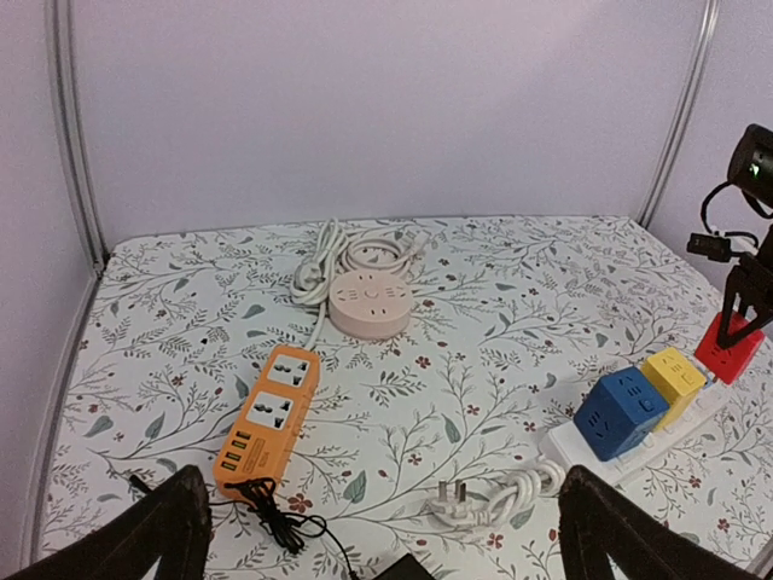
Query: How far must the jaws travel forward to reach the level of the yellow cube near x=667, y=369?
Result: about 8.5 in
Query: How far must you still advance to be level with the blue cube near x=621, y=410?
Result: about 6.6 in
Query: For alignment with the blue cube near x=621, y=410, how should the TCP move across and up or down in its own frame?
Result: 8.0 in right, then 5.4 in down
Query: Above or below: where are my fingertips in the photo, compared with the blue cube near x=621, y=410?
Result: below
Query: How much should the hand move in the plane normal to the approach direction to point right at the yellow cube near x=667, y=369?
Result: 11.3 in right, then 5.4 in down
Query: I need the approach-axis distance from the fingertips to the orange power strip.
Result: about 6.3 in
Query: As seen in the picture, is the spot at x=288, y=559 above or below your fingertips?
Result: below
